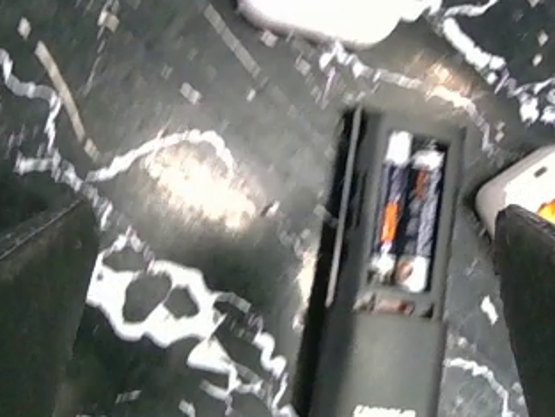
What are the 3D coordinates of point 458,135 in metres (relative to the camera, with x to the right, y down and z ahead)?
(0.057, -0.023, 0.214)

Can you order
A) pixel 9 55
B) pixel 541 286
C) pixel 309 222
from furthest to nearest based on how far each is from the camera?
pixel 309 222 > pixel 9 55 > pixel 541 286

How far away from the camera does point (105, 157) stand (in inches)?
7.80

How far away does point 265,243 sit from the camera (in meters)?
0.21

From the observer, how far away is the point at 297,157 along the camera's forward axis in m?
0.21

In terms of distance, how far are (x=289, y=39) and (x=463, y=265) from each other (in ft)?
0.30

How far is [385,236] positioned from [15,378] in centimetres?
12.1

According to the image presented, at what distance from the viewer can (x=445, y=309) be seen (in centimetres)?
22.6

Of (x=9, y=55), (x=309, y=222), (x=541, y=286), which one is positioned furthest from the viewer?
(x=309, y=222)

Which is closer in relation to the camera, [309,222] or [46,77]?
[46,77]

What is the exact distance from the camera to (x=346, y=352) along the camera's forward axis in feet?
0.67

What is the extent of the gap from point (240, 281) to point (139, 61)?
0.233ft

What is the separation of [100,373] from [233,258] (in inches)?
1.90

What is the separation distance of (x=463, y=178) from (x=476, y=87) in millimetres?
31

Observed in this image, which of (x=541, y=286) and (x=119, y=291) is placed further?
(x=119, y=291)

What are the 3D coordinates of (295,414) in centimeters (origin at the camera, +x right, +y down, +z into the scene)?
(0.5, 6.1, 21.3)

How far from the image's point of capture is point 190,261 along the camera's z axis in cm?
20.4

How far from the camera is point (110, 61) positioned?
0.20 m

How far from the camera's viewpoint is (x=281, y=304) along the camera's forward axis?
212 millimetres

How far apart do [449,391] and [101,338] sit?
0.11 m

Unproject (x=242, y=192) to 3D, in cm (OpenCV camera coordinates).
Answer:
(-1.1, -0.5, 20.8)

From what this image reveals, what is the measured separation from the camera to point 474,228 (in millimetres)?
229
